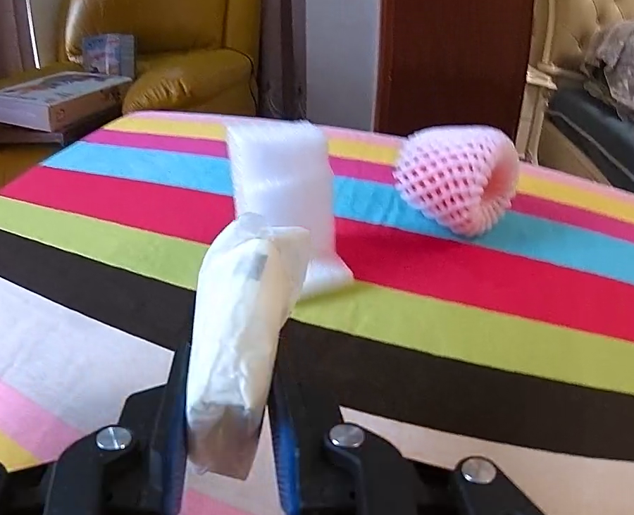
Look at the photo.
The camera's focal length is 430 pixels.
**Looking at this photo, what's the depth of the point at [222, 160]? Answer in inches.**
Its depth is about 15.3 in.

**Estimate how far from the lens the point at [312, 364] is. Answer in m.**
Its depth is about 0.203 m.

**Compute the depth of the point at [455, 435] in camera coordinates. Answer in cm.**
The point at [455, 435] sits about 17.4 cm away.

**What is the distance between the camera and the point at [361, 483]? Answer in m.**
0.066 m from the camera.

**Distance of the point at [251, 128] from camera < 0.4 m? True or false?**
True.

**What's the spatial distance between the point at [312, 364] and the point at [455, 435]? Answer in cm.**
Close to 7.6 cm.

